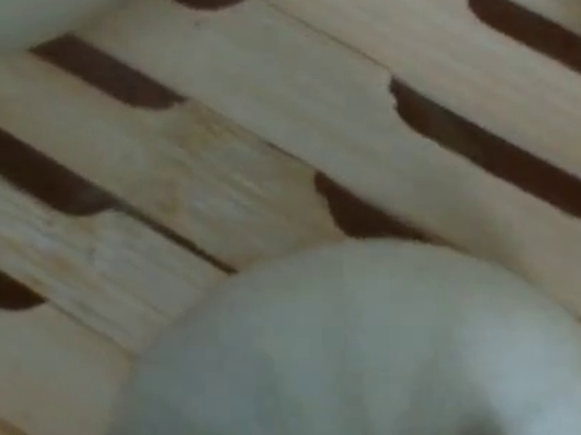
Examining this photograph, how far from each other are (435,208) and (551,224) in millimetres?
13

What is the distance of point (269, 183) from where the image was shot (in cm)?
15.1

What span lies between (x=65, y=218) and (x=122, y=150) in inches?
0.42

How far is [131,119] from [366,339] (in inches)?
2.15

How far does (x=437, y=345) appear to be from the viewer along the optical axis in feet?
0.367

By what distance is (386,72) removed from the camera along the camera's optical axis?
0.497ft

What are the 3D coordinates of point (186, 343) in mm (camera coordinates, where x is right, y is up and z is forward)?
(-9, -11, 116)

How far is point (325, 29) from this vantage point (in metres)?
0.153

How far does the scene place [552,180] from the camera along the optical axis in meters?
0.147

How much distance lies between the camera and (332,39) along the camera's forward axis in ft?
0.501

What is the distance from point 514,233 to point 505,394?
0.128ft

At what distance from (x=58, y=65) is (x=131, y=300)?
0.030 metres

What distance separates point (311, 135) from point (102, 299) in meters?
0.031

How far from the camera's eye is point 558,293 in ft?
0.476

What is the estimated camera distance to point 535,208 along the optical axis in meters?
0.147

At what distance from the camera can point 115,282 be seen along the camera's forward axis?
15.2 cm

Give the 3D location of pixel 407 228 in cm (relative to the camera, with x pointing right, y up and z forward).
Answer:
(1.3, -0.1, 14.9)

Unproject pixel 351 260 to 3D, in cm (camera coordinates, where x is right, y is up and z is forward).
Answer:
(0.6, -0.4, 11.9)
